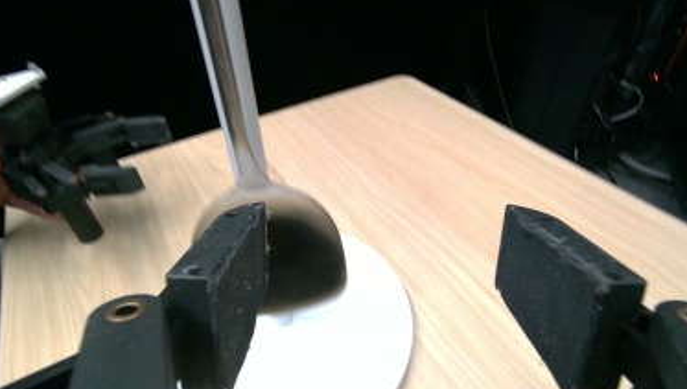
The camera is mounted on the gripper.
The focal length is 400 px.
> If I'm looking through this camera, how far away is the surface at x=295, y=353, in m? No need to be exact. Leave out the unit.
0.30
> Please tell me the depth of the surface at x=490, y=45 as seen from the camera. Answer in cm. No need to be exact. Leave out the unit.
148
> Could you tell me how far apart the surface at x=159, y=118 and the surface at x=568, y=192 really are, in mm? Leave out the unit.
443
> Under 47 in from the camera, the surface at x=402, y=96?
yes
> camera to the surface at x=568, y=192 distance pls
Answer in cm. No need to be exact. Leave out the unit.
45
